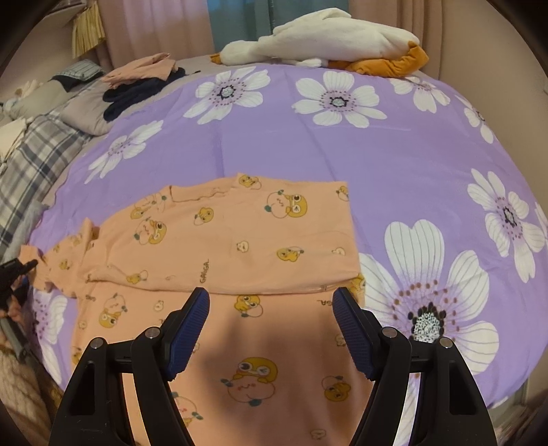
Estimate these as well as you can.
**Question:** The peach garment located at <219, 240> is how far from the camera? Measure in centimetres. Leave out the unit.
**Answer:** 21.8

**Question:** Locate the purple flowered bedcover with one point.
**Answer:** <393, 154>

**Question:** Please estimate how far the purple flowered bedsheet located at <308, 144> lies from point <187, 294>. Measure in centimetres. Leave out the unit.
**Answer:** 28.5

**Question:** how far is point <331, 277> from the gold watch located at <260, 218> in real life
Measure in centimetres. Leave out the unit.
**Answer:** Not found.

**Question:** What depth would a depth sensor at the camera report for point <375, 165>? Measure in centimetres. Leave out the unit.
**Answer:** 28.5

